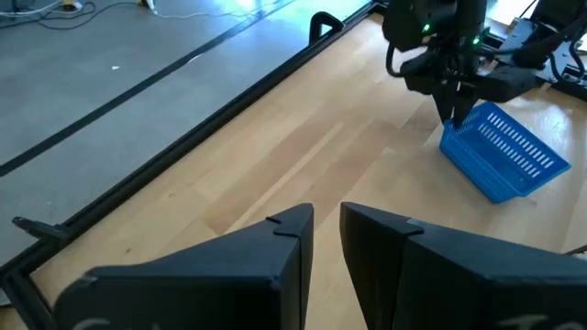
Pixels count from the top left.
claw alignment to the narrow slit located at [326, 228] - Right 3.2 cm, down 16.8 cm.
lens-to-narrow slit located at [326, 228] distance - 41.9 cm.
